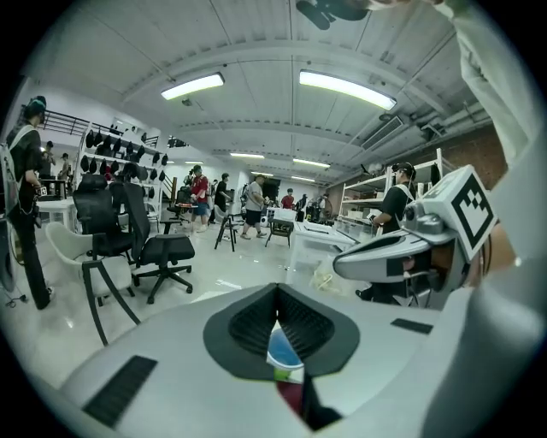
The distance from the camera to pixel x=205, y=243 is 238 cm.
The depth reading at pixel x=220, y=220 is 220 cm.
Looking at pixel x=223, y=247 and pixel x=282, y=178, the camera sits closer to pixel x=223, y=247.
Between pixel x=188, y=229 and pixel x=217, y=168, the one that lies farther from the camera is pixel x=217, y=168.
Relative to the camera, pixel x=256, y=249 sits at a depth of 262 cm.
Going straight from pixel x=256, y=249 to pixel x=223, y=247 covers 67 cm.
